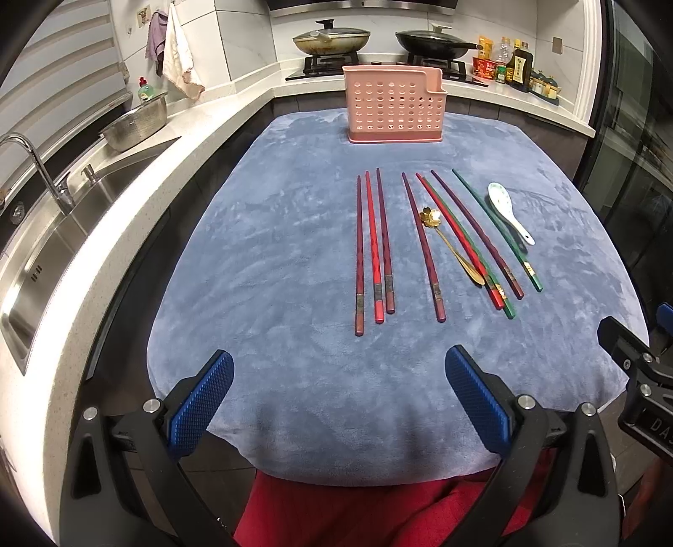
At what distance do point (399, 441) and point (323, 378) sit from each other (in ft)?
0.272

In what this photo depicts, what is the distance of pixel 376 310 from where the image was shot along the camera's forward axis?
0.234 metres

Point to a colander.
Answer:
(135,126)

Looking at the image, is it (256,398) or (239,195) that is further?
(239,195)

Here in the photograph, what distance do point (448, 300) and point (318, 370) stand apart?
0.139m

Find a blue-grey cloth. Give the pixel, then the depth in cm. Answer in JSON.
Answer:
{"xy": [274, 253], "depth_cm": 29.1}

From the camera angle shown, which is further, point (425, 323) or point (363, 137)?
point (363, 137)

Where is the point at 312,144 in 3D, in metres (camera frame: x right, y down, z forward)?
(-0.048, -0.249, 0.456)

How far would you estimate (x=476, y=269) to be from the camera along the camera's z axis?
0.252 metres

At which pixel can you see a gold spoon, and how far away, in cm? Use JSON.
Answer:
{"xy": [450, 248], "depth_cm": 27.2}

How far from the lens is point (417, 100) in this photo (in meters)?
0.366

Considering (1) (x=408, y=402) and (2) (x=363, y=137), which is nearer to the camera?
(1) (x=408, y=402)

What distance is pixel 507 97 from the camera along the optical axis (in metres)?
0.594

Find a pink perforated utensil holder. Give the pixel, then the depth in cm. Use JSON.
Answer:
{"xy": [393, 105], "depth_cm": 37.7}

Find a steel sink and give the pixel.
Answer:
[55,236]

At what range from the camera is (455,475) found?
144 millimetres

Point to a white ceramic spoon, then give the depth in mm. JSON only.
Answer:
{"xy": [507, 211], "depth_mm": 292}

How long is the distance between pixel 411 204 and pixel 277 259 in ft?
0.598

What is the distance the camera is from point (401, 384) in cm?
19.4

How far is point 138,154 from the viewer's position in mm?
476

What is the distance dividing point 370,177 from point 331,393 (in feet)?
0.984

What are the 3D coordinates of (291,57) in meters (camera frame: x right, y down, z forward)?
(-0.244, -1.140, 1.004)

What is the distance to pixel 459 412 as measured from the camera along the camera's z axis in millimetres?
172
